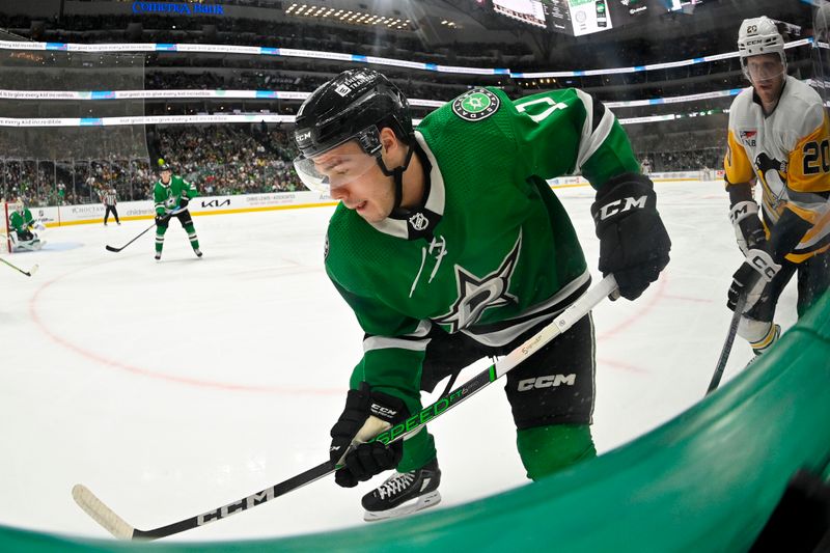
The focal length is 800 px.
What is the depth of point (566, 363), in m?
2.186
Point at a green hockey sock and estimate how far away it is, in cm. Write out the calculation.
Pixel: (553, 448)
Edge pixels: (519, 454), (592, 440)
Apparent size = sqrt((592 - 519)**2 + (454 - 440)**2) = 74 px
Real size ~ 16.6 cm
Depth = focal length * real size / apparent size = 800 * 16.6 / 74 = 179.5 cm
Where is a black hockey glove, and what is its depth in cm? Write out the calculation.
Pixel: (630, 232)
Edge pixels: (623, 174), (638, 297)
Apparent size = sqrt((638 - 623)**2 + (297 - 174)**2) = 124 px
Real size ~ 29.4 cm
Depth = focal length * real size / apparent size = 800 * 29.4 / 124 = 189.7 cm
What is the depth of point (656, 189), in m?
1.970
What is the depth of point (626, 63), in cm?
176.1
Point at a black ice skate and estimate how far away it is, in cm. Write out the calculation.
Pixel: (404, 494)
Edge pixels: (363, 515), (440, 476)
Apparent size = sqrt((440 - 363)**2 + (515 - 476)**2) = 86 px
Real size ~ 22.7 cm
Depth = focal length * real size / apparent size = 800 * 22.7 / 86 = 211.2 cm
